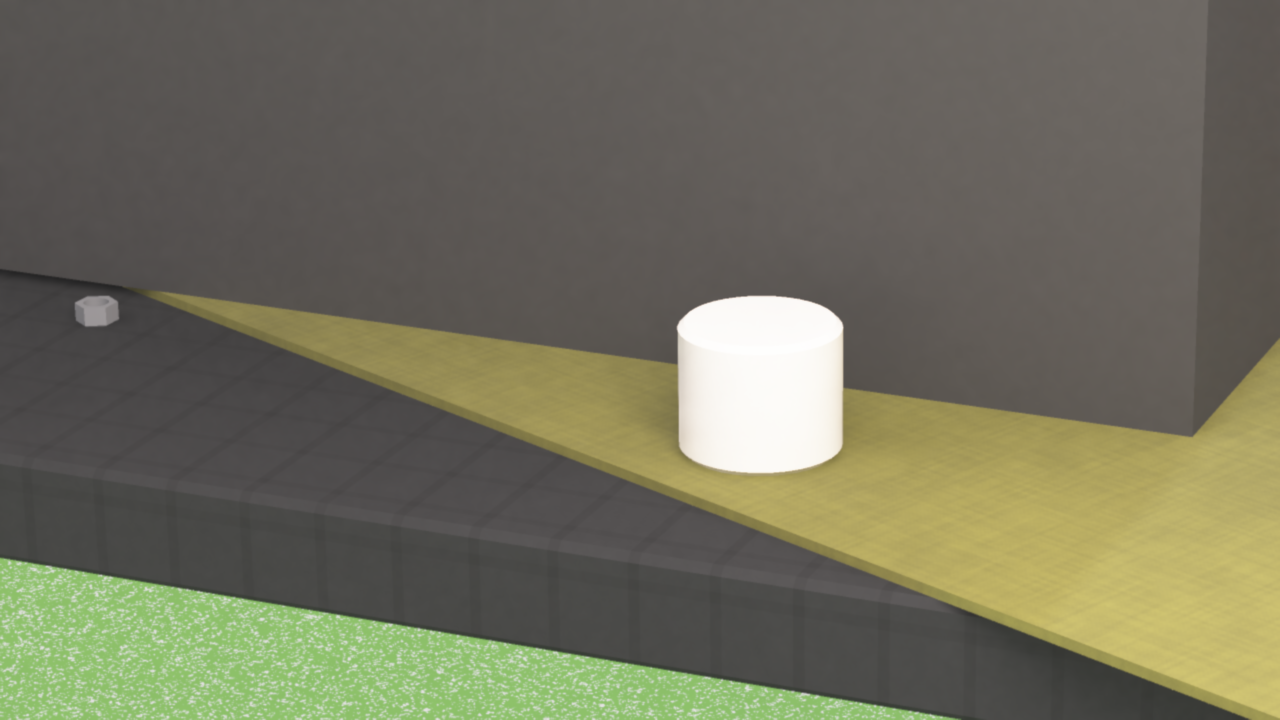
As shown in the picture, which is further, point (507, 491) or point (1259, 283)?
point (1259, 283)

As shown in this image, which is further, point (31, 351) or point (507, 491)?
point (31, 351)

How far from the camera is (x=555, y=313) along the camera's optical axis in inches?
37.31

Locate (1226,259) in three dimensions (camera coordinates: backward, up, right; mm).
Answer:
(-892, 24, 138)

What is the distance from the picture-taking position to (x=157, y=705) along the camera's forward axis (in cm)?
296.0

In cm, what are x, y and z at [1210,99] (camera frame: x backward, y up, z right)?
(-86.1, 5.9, 13.0)

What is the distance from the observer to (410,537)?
2.797 feet

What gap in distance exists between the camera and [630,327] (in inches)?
37.00

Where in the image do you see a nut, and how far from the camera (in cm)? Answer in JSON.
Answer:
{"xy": [96, 311], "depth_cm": 97.7}

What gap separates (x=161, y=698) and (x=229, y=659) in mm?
86

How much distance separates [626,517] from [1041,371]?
113 millimetres

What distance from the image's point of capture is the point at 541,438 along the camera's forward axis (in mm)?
892

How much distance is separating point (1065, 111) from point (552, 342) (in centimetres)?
15.3

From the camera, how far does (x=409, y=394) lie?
926 mm

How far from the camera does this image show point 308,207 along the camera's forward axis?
0.969 meters

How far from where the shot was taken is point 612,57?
3.011ft

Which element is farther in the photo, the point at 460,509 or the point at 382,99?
the point at 382,99

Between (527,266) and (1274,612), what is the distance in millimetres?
238
